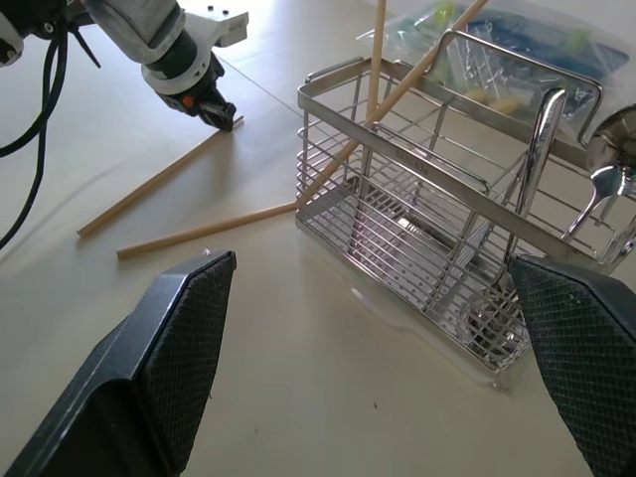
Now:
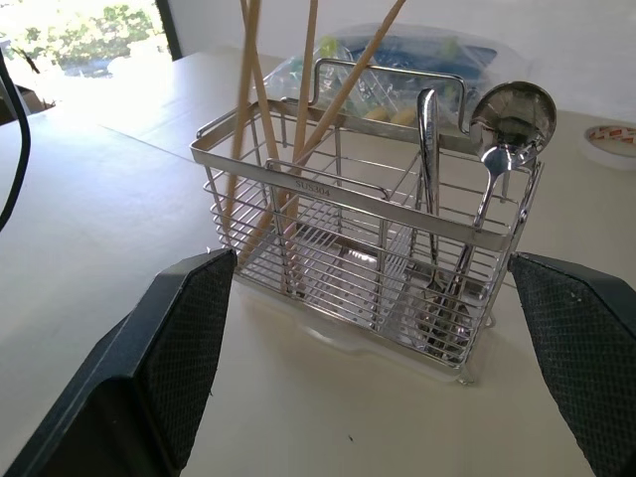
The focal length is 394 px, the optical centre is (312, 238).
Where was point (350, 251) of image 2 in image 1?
[416, 230]
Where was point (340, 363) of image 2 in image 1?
[381, 333]
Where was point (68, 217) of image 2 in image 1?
[154, 126]
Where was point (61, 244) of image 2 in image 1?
[144, 151]
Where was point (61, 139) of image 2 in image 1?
hidden
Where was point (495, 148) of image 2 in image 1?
[611, 168]
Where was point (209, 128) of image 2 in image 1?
[318, 75]
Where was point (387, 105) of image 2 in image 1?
[489, 89]
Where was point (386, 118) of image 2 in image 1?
[485, 103]
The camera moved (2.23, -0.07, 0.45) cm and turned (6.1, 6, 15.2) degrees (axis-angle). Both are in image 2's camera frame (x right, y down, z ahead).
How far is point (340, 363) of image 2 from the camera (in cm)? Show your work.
In image 1: (381, 333)
Lens distortion: small
Corrected for the turn = (381, 333) rotated by (-6.1, -6, -15.2) degrees = (369, 360)
Parallax in x = 369 - 340 = 29 px
Pixels from centre = 369 - 312 = 57 px
Depth = (focal length * move right - pixels from centre * move ahead) / parallax = (394 * 2.23 - 57 * 0.45) / 29 = (878.62 - 25.65) / 29 = 852.97 / 29 = 29.4 cm
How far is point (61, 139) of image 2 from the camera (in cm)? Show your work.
In image 1: hidden, so can't triangulate
Estimated depth ≈ 61.4 cm
